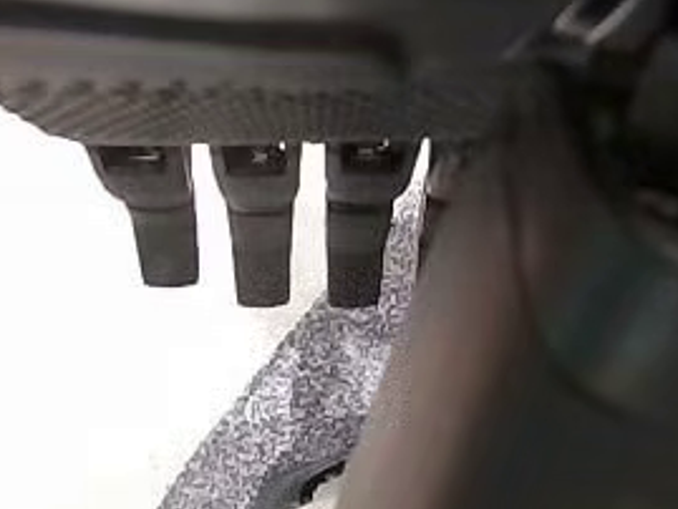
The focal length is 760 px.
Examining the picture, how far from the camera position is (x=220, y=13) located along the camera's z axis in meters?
0.06

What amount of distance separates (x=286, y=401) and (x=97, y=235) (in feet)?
0.59

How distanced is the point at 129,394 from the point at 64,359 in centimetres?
5.3

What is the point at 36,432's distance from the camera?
0.51m

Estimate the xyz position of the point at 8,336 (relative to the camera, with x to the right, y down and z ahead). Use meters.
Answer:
(-0.234, 0.058, 0.521)

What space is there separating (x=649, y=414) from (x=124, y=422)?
0.49 m

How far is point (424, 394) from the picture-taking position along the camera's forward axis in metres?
0.08

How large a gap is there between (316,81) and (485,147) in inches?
0.68

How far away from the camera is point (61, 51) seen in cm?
6.3

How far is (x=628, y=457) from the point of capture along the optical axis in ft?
0.23

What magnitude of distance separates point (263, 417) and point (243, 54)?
468mm

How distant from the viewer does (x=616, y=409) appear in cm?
6.7

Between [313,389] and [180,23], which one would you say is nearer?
[180,23]

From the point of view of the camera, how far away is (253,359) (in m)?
0.52

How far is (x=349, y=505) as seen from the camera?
9.6 cm

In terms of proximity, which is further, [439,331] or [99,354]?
[99,354]

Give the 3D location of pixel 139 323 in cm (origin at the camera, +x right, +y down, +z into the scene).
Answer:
(-14.1, 4.9, 52.4)

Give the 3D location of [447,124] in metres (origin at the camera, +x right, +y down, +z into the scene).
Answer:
(0.011, -0.013, 0.078)

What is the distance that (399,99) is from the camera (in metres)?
0.07

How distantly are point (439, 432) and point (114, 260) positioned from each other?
0.49m
